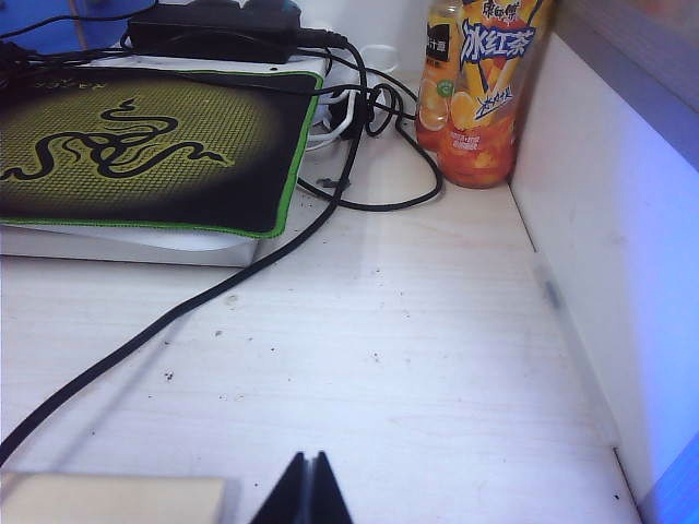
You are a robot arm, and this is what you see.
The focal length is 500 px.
Is the point at column 170, row 97 at a shallower depth than the point at column 309, row 424?
no
What is the distance between the camera and the point at column 249, row 444? Give it in cm. Leave out the unit.
23.8
Say how far the point at column 156, row 320 is from the point at column 170, row 97. Give it in cm. Leave out the unit.
20.0
Let me know the depth of the point at column 330, row 311. Give it in cm. Leave out the unit.
30.9
how far the point at column 439, row 463 from the point at column 249, row 444
Give it in cm. Leave out the unit.
9.0
Which sits in front relative to the camera, the point at column 439, row 463 or the point at column 156, row 320?
point at column 439, row 463
How far into the scene is the point at column 486, row 476, counting from the camera? Give it in cm. Leave out the unit.
23.0
